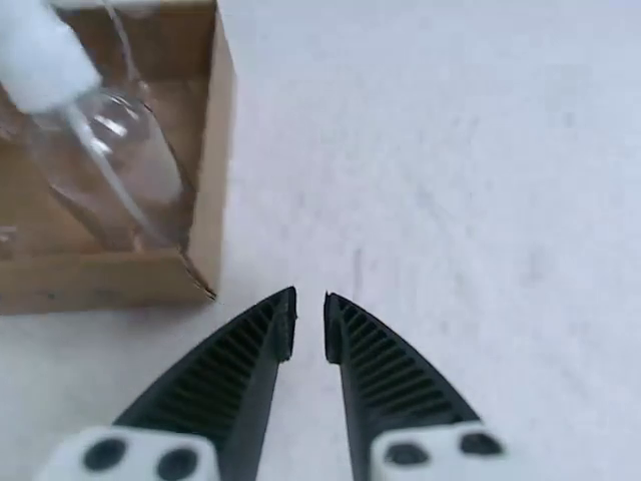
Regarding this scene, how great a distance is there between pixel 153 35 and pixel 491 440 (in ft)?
0.84

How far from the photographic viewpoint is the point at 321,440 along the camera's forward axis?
187 mm

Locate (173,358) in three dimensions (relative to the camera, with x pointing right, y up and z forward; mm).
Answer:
(-64, -56, 207)

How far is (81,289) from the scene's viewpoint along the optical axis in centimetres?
19.2

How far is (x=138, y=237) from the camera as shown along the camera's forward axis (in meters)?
0.18

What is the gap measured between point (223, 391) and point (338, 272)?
0.428ft

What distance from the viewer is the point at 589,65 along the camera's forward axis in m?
0.27

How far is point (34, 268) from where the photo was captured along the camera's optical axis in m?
0.17

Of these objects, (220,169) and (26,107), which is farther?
(220,169)

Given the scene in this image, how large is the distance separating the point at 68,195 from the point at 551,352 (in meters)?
0.20

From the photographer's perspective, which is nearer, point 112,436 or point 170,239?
point 112,436

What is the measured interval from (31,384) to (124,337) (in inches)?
1.75

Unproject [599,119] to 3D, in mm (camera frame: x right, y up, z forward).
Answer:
(155, 63, 249)

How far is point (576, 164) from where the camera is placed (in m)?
0.24

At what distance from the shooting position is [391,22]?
0.965ft

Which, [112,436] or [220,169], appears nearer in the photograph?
[112,436]

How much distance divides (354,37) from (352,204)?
0.403 feet

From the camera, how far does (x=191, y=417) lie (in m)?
0.09

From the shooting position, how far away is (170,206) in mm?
178

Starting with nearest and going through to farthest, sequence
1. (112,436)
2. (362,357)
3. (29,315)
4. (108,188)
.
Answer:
(112,436), (362,357), (108,188), (29,315)

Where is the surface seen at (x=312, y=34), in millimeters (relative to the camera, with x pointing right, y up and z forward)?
(-1, 130, 294)

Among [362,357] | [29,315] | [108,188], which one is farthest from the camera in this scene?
[29,315]

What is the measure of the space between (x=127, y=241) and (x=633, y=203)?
236mm
